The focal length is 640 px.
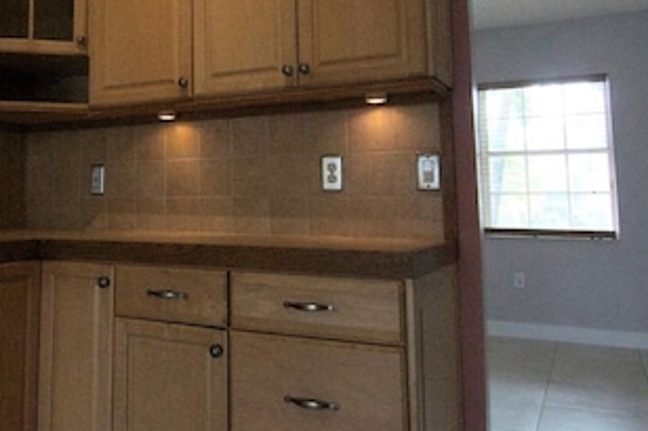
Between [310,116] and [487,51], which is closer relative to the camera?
[310,116]

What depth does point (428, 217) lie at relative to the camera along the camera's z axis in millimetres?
2182

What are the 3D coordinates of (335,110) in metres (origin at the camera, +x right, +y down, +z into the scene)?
(0.03, -0.37, 2.26)

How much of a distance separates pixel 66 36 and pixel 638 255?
15.8ft

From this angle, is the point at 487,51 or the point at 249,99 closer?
the point at 249,99

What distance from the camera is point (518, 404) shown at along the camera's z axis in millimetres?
3959

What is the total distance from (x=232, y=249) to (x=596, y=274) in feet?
15.0

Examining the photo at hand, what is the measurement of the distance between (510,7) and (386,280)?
4244 millimetres

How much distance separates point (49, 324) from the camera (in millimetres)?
2006

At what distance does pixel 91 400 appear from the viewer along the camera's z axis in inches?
77.1

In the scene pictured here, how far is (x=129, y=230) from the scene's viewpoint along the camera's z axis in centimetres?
253

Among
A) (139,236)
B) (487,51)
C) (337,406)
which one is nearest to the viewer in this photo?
(337,406)

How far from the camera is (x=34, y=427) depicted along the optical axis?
2027 millimetres

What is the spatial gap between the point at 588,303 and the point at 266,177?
4.14 meters

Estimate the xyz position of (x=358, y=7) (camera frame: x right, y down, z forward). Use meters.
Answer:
(0.10, -0.63, 1.92)

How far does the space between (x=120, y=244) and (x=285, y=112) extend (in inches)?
31.2

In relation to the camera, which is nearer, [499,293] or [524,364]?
[524,364]

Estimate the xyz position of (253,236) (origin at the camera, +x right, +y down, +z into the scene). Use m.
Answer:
(-0.25, 0.07, 2.23)

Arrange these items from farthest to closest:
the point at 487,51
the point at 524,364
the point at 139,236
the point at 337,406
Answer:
the point at 487,51 → the point at 524,364 → the point at 139,236 → the point at 337,406

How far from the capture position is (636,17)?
5.54m

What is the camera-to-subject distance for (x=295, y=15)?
1.98 m

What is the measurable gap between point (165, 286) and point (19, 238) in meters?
0.53

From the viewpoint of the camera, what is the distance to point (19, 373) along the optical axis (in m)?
1.96
